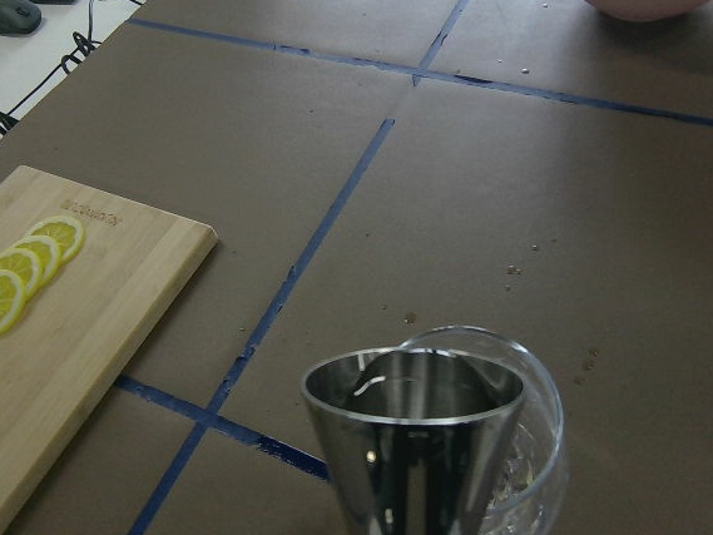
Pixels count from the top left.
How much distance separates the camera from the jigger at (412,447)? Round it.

15 cm

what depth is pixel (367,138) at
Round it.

55 cm

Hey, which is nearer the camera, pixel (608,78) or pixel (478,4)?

pixel (608,78)

